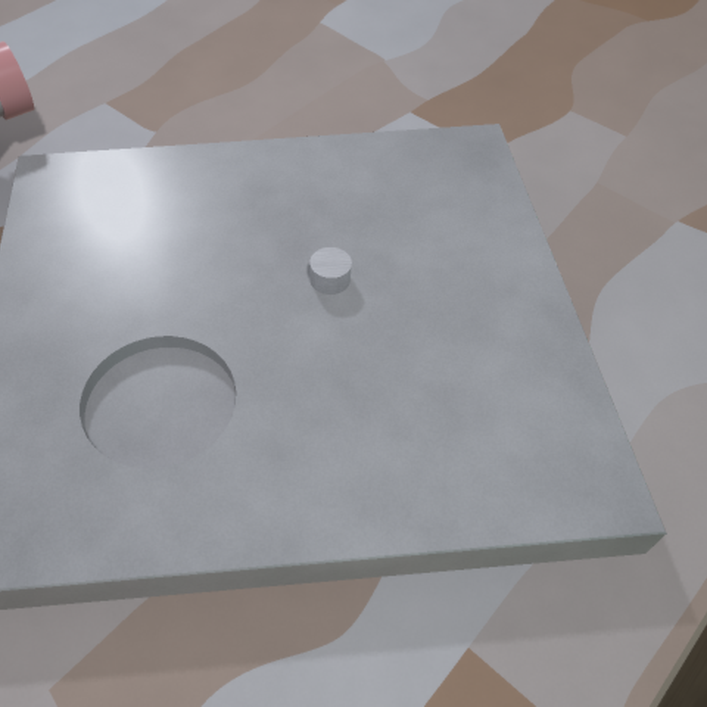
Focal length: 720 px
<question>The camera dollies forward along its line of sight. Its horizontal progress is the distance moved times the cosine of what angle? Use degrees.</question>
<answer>54 degrees</answer>
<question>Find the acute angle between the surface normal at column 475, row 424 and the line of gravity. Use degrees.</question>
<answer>0 degrees</answer>
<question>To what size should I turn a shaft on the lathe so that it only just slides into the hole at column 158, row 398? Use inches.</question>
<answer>2 inches</answer>
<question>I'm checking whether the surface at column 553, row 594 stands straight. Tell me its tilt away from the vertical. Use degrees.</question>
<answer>90 degrees</answer>
